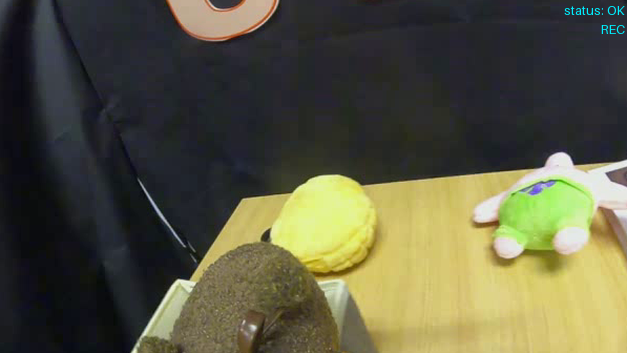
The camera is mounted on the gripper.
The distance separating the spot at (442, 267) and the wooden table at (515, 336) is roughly 15.6cm.
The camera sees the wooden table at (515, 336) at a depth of 30.3cm.
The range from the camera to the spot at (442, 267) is 43.7cm.
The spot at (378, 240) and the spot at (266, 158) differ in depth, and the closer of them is the spot at (378, 240).
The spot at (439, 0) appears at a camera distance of 49.6cm.
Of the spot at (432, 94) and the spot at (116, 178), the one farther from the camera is the spot at (116, 178).
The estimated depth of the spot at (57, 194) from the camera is 62.7cm.
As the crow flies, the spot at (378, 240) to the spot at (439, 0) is 48.4cm.
